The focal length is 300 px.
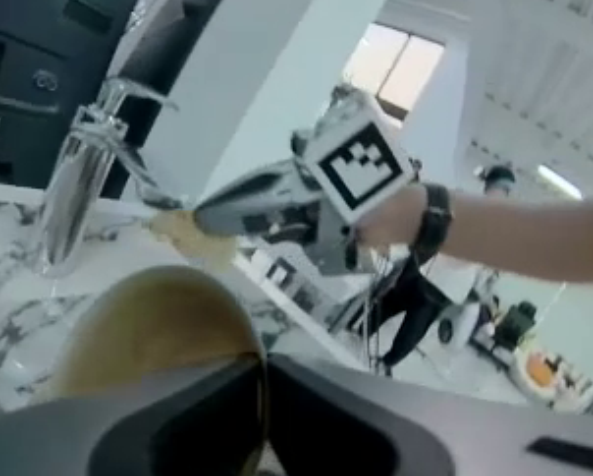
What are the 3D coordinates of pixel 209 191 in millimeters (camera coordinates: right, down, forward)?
(-156, -82, 508)

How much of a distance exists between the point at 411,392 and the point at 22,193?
31.2 centimetres

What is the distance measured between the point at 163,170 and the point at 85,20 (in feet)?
1.159

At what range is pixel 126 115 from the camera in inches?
31.08

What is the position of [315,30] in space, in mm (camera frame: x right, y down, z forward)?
(40, -366, 454)

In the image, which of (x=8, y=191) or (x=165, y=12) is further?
(x=165, y=12)

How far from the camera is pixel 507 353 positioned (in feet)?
12.780

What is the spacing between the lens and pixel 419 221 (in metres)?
0.255

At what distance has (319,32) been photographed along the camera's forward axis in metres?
0.465

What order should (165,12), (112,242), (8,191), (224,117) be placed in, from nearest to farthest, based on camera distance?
(8,191)
(112,242)
(224,117)
(165,12)

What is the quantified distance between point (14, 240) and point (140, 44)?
0.922 meters

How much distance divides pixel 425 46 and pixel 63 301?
6723 millimetres

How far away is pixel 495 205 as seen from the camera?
0.846ft

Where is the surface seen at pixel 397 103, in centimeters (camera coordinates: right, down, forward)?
(201.5, -258.0, 532.0)

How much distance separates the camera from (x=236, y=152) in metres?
0.502

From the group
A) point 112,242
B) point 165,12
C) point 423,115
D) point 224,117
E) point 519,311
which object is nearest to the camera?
point 112,242

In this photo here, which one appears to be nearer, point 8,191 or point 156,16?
point 8,191

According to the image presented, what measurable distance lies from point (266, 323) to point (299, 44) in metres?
0.450

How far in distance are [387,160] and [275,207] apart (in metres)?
0.095

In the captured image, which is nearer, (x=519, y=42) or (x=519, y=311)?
(x=519, y=42)

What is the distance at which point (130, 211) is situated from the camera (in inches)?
12.41

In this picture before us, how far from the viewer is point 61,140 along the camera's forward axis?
51.8 centimetres

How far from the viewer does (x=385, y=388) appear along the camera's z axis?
8.1 centimetres
